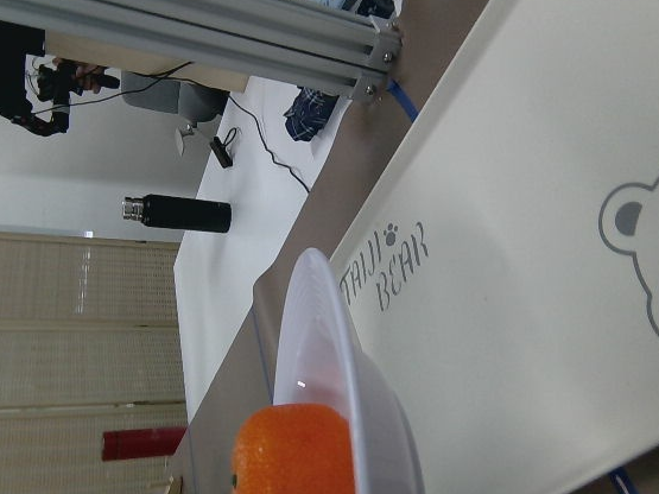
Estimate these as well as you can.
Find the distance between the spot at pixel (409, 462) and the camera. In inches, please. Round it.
7 inches or so.
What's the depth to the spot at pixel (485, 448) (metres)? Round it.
That's 0.35 metres.
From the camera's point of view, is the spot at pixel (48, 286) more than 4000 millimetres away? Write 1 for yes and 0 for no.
0
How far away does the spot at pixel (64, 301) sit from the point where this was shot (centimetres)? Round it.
209 centimetres or so.
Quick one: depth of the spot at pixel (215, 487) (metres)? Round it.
0.85 metres or so.
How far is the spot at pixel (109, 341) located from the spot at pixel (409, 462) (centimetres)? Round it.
Close to 210 centimetres.
